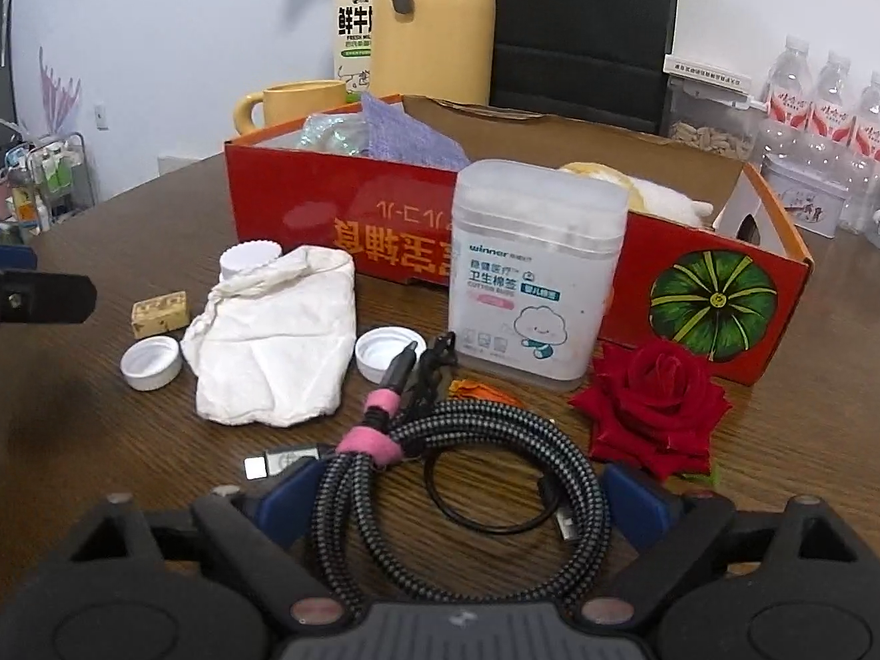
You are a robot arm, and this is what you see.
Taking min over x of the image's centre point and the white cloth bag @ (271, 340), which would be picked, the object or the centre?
the object
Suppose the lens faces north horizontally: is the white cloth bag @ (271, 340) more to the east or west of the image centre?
west
